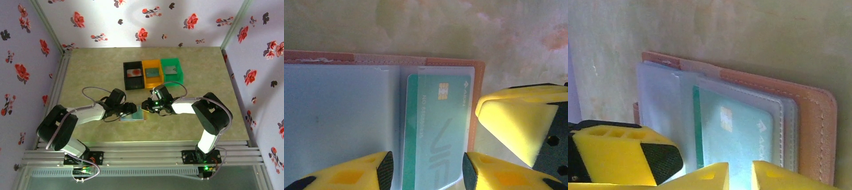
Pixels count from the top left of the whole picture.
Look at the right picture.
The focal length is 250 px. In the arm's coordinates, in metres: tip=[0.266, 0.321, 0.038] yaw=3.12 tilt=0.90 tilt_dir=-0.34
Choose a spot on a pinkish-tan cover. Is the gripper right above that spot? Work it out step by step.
Pinkish-tan cover: pixel (815, 126)
Going straight down, the gripper lands at: (764, 161)
Offset right in the image ≈ 0.017 m
Offset up in the image ≈ 0.017 m
Image right, in the arm's axes = (cos(yaw), sin(yaw)) = (cos(3.12), sin(3.12)) = (-1.000, 0.022)
Image up, in the arm's axes = (-sin(yaw), cos(yaw)) = (-0.022, -1.000)
Move = offset right * image right + offset up * image up = 0.017 * (-1.000, 0.022) + 0.017 * (-0.022, -1.000) = (-0.017, -0.017) m
Target = tip + move = (0.266, 0.321) + (-0.017, -0.017) = (0.249, 0.304) m
Length of the move = sqrt((-0.017)^2 + (-0.017)^2) = 0.024 m
Lined up (within 0.02 m)? 0.024 >= 0.02, so no
